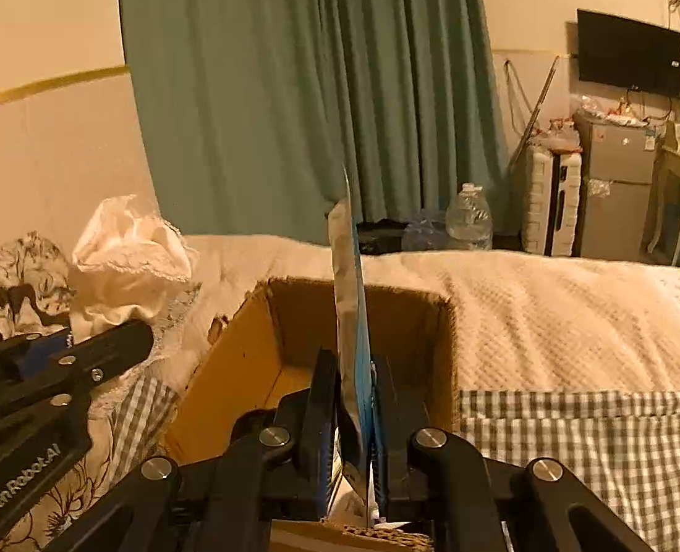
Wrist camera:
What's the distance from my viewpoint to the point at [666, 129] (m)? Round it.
The point at [666, 129] sits about 1.48 metres away.
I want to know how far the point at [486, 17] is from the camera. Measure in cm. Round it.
Roughly 168 centimetres from the viewpoint.
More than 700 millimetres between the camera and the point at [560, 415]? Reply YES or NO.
NO
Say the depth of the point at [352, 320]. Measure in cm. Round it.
Somewhere near 9 centimetres.
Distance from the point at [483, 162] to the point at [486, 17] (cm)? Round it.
approx 89 centimetres
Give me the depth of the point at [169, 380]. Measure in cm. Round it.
The point at [169, 380] sits about 51 centimetres away.
